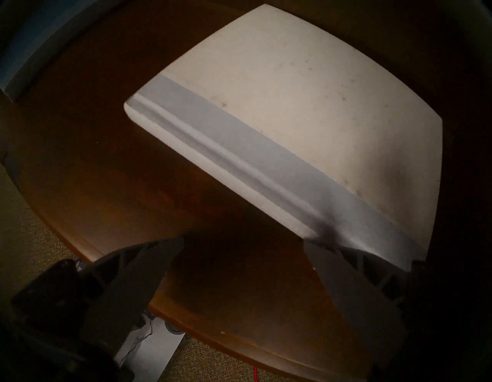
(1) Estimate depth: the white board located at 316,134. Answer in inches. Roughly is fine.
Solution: Depth: 5 inches.
